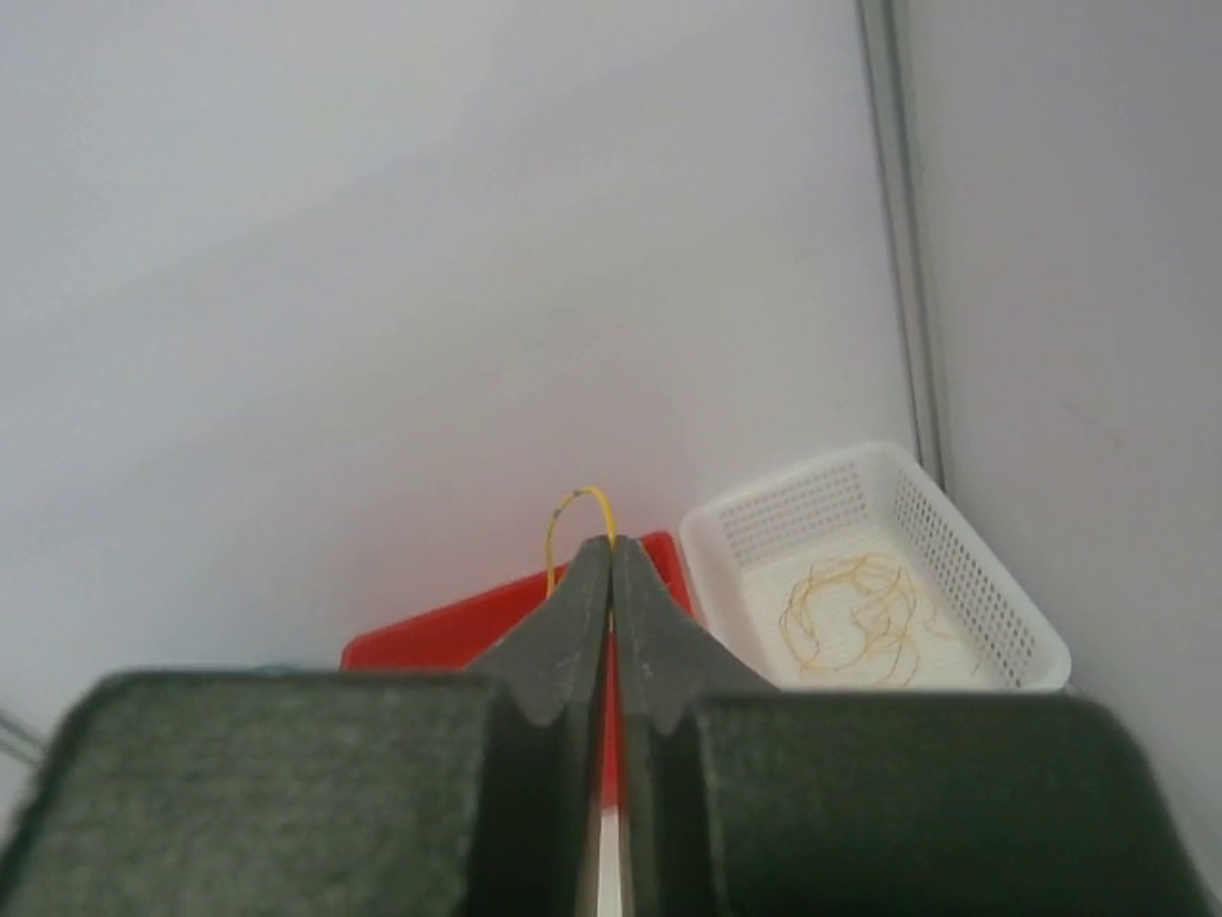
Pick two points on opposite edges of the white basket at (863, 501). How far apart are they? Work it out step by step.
Real span ≈ 31.6 cm
Edges: (687, 562), (1002, 568)
Span in the image = √((1002 - 687)² + (568 - 562)²) = 315 px
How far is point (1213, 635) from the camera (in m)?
0.467
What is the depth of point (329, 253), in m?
0.658
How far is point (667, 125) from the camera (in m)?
0.629
